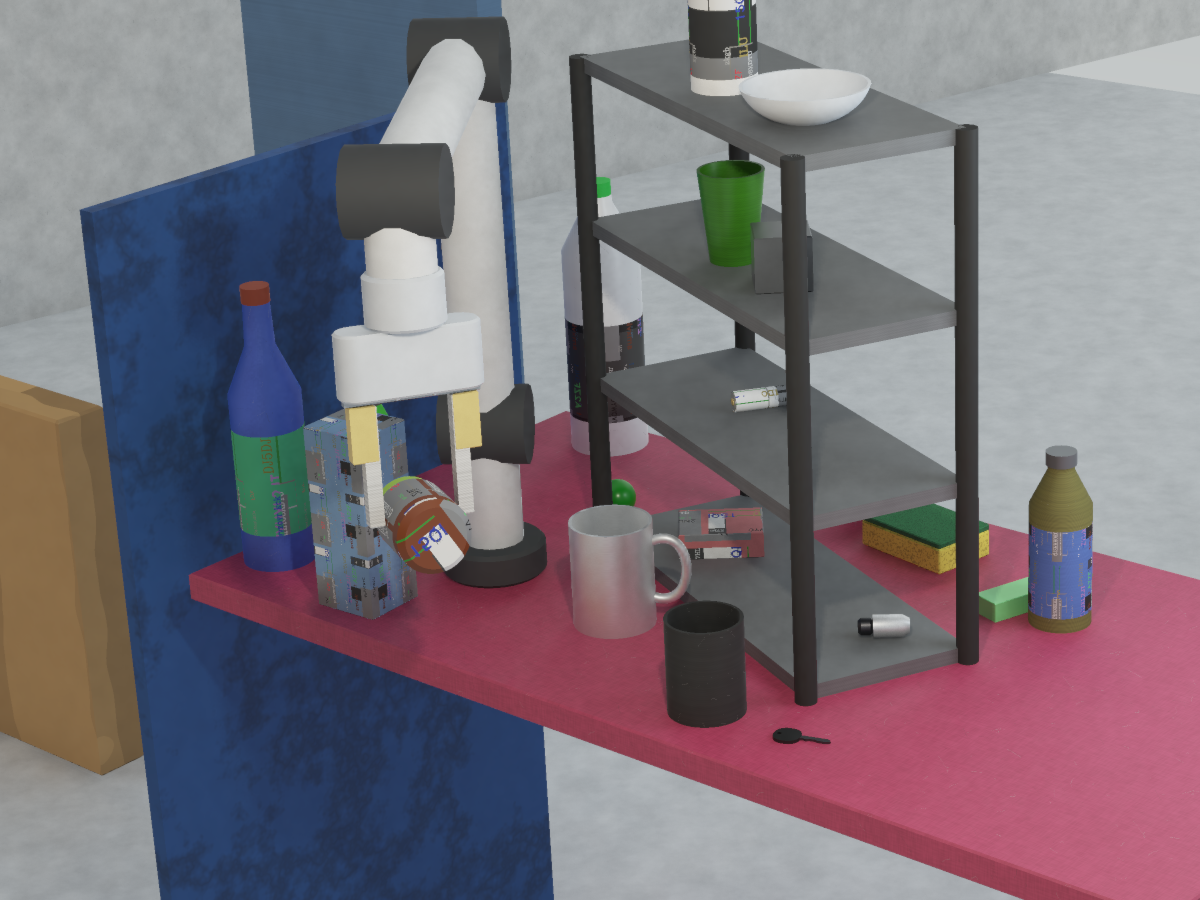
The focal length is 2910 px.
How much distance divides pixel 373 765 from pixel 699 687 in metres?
0.889

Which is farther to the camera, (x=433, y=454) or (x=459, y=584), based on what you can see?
(x=433, y=454)

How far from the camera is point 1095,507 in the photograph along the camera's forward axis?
504.2 centimetres

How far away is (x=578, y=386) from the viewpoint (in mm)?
3271

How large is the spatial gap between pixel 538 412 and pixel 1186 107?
261.2cm

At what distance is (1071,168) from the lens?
701.6 cm

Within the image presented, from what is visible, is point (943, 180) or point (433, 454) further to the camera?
point (943, 180)

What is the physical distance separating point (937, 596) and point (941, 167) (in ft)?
14.117

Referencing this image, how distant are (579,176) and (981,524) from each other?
541 millimetres

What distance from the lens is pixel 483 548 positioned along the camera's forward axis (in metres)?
2.965

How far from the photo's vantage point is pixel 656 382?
9.747 ft

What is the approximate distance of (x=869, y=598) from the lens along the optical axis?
2854 mm

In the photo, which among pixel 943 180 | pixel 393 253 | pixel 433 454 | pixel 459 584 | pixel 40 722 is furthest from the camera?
pixel 943 180

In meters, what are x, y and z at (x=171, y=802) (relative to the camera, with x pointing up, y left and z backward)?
(-0.387, 0.471, -3.191)

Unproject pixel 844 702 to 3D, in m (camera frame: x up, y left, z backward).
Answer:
(-0.233, -0.225, -2.677)

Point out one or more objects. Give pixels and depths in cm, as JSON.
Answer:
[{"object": "block", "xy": [1004, 601], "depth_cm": 282.1}, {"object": "box", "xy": [340, 521], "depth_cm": 288.2}]

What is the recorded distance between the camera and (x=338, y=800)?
11.136ft

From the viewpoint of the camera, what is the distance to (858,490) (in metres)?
2.673
